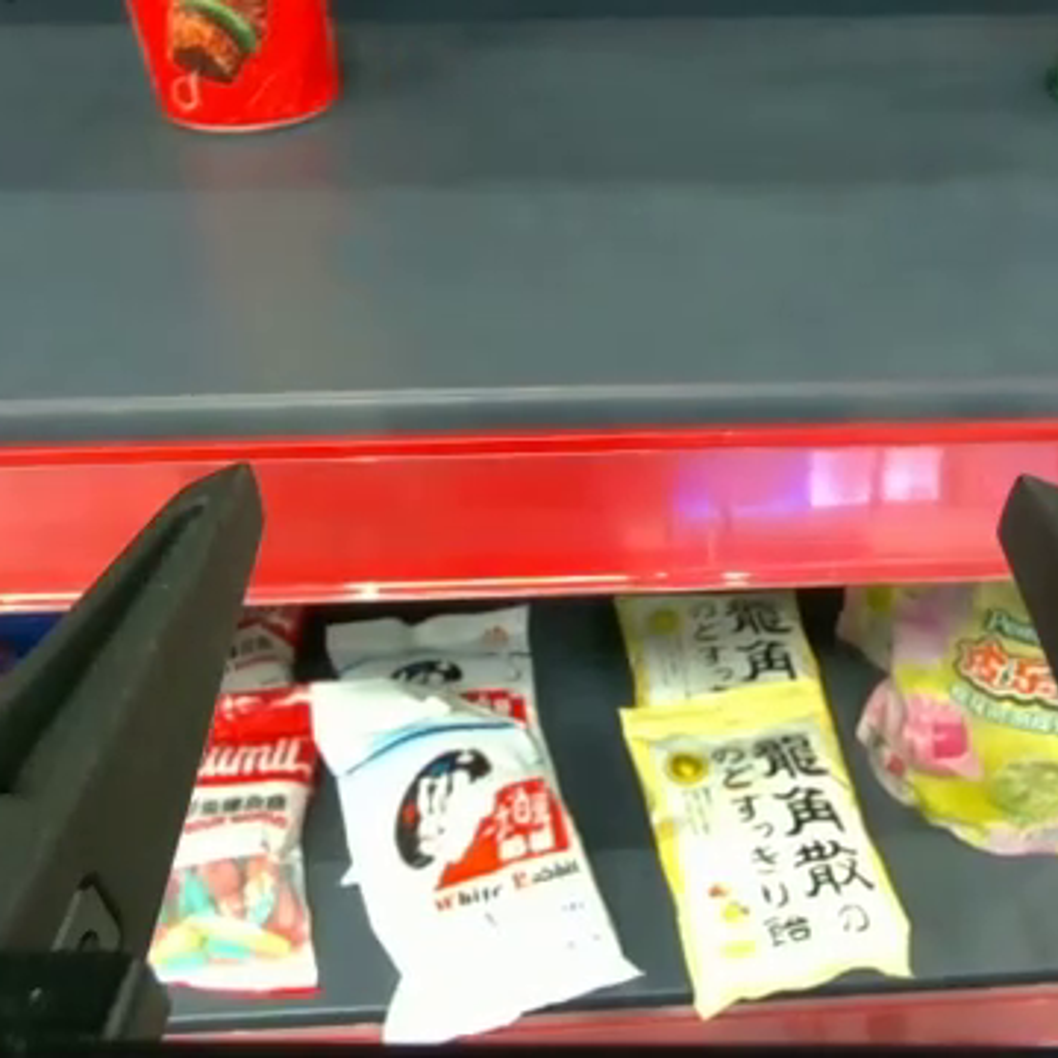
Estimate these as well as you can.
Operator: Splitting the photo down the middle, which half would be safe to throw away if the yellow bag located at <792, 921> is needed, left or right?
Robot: Left
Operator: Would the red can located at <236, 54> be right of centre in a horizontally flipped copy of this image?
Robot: Yes
